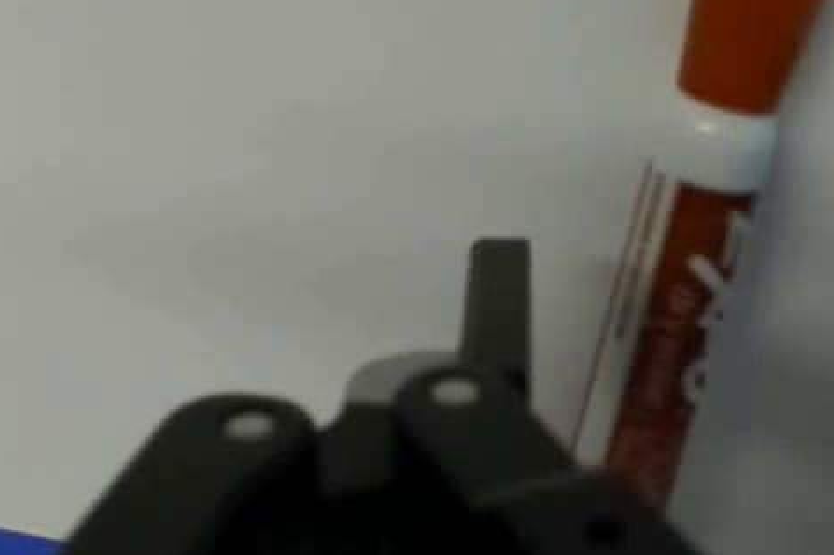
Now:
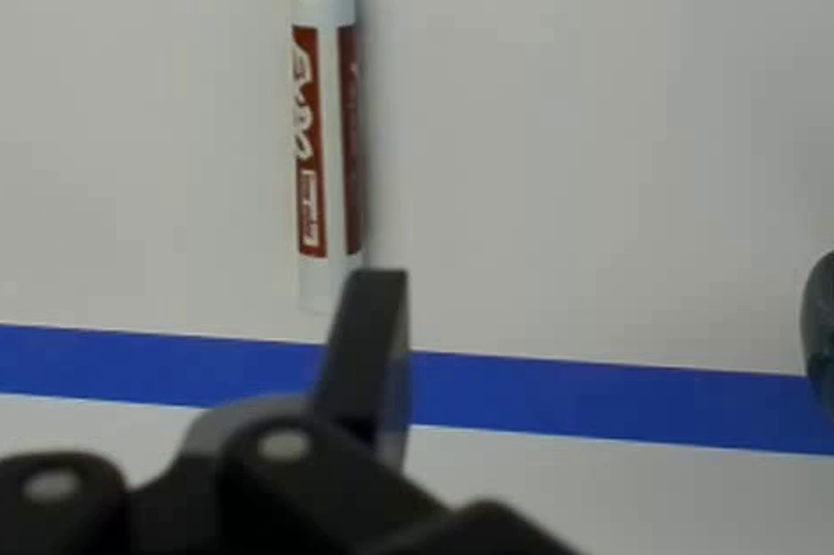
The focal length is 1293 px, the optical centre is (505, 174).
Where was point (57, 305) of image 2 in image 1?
out of view
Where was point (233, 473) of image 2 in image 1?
on the gripper
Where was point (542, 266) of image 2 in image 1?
hidden
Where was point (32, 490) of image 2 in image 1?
on the gripper
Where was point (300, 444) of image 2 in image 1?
on the gripper
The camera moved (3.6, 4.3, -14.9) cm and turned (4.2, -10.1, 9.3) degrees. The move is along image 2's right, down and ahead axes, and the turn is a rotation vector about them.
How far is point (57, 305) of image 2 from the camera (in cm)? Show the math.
In image 1: out of view, so can't triangulate
Estimated depth ≈ 40.1 cm
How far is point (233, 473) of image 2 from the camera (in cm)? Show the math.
In image 1: it moves with the camera, so can't triangulate
Estimated depth ≈ 11.1 cm
